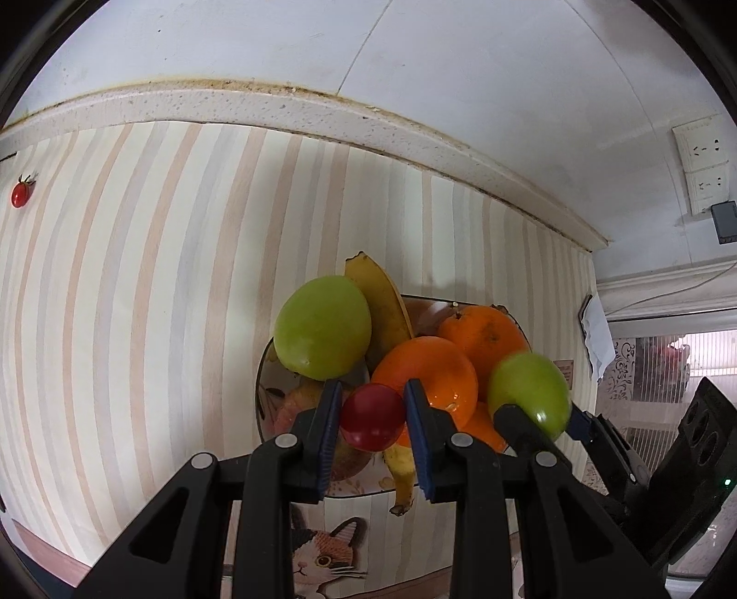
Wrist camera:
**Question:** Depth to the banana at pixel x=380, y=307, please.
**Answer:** 0.176 m from the camera.

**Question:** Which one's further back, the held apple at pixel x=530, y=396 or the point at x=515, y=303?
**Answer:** That would be the point at x=515, y=303.

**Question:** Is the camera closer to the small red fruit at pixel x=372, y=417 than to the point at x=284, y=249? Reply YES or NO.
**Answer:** YES

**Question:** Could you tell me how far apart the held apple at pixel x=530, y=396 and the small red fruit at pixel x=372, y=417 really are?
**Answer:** Around 0.087 m.

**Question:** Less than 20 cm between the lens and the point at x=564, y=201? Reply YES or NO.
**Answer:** NO

